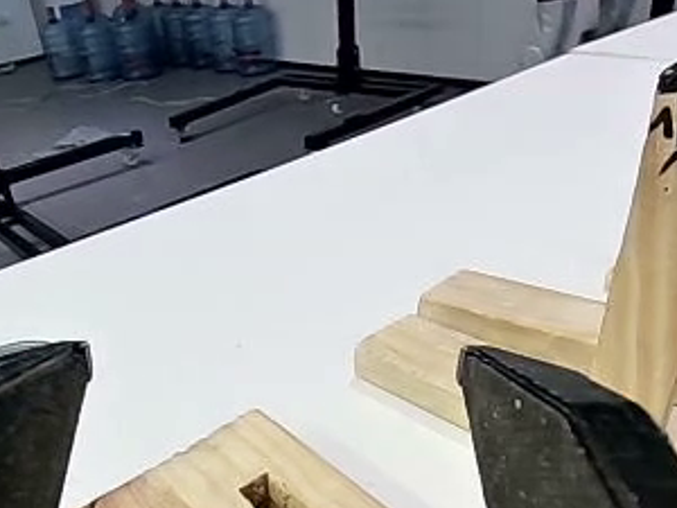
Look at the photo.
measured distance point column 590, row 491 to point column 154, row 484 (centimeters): 20.8
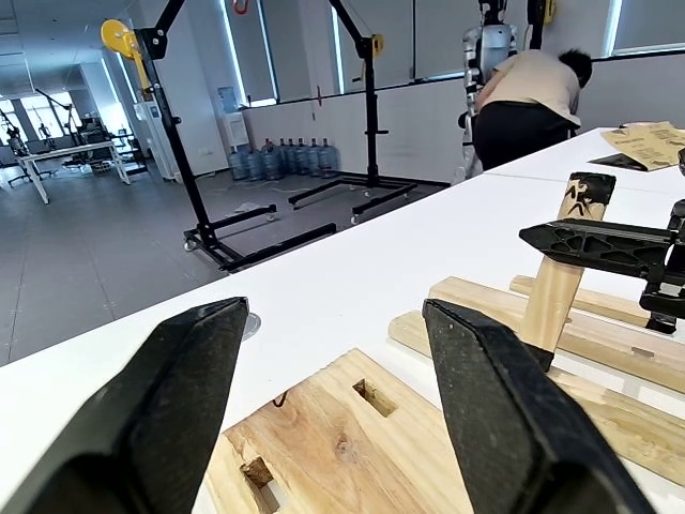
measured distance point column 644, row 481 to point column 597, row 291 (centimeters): 21.8
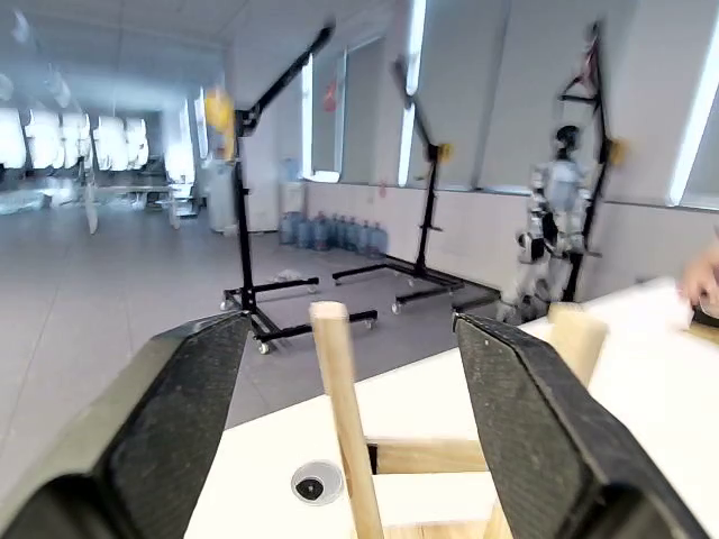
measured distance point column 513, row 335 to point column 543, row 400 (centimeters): 1.9
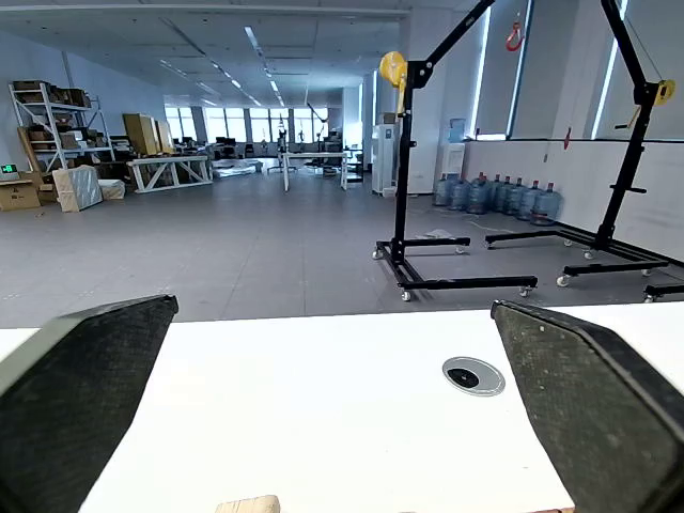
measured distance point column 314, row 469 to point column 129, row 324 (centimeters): 21.6
